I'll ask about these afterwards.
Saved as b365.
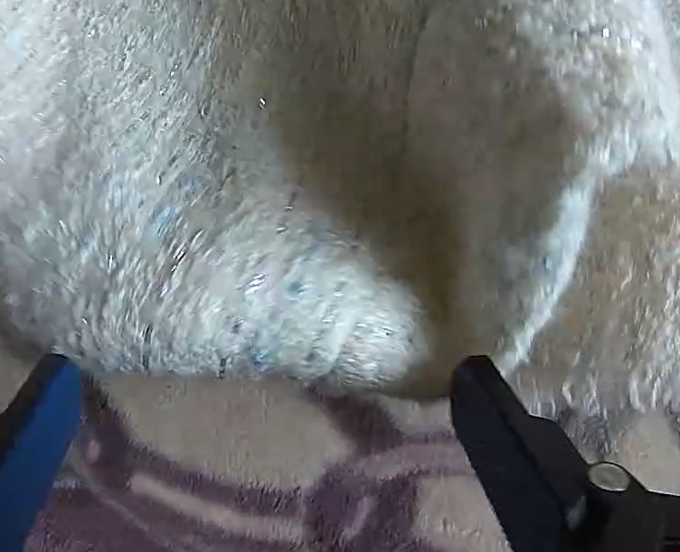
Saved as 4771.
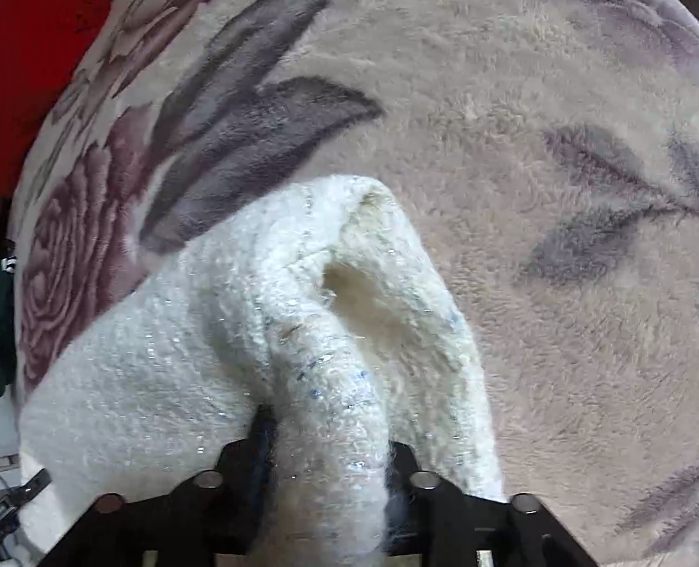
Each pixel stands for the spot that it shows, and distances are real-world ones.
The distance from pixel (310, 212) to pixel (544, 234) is 10.9 cm.
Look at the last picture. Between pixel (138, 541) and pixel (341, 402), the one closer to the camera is pixel (138, 541).
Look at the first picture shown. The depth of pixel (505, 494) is 9.0 cm.
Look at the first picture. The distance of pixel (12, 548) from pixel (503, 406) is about 8.5 cm.
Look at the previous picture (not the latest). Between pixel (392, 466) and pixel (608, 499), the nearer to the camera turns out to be pixel (608, 499).
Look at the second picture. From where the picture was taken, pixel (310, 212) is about 12.8 cm away.
